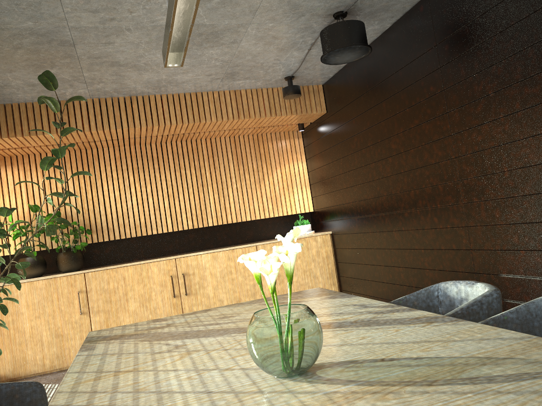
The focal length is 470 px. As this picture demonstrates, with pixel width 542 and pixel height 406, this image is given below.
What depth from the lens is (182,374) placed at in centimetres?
199

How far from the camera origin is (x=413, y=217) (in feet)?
17.2

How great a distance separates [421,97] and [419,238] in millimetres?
1526

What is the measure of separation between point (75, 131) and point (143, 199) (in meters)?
1.61

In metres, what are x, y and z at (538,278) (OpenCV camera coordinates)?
(2.11, 0.60, 3.71)

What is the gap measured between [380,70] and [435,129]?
1.22 m

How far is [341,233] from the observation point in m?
7.14

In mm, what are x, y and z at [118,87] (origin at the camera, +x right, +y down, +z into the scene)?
(-1906, -1449, 5879)

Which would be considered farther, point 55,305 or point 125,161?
point 125,161

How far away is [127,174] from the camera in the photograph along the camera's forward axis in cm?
728

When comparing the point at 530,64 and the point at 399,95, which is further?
the point at 399,95

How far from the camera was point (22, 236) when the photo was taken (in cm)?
652

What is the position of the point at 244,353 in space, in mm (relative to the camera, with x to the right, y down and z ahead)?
(-121, 696, 2162)

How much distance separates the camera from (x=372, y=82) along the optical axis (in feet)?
18.7

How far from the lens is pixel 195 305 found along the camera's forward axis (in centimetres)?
680

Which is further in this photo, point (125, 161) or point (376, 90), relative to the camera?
point (125, 161)

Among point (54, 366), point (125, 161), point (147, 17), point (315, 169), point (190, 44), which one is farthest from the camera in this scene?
point (315, 169)

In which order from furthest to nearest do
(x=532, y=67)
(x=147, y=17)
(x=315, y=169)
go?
(x=315, y=169)
(x=147, y=17)
(x=532, y=67)

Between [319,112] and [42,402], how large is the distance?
544 cm

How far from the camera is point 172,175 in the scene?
747 cm

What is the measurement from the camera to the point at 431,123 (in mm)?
4734

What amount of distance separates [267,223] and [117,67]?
12.3ft

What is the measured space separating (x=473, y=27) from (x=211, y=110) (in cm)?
364
